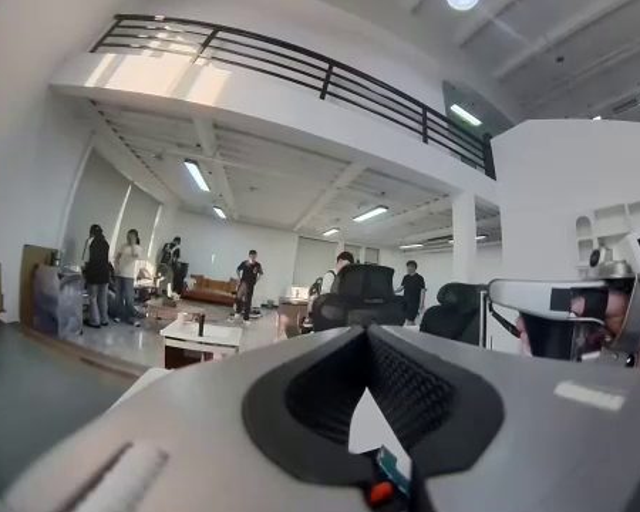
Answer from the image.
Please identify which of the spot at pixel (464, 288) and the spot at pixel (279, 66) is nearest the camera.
spot at pixel (464, 288)

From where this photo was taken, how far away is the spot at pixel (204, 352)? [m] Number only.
1.84

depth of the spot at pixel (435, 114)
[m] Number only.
2.65

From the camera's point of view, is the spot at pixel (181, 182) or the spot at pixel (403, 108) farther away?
spot at pixel (181, 182)

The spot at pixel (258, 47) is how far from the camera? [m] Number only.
1.91

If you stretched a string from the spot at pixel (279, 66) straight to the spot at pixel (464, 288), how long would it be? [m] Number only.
2.91

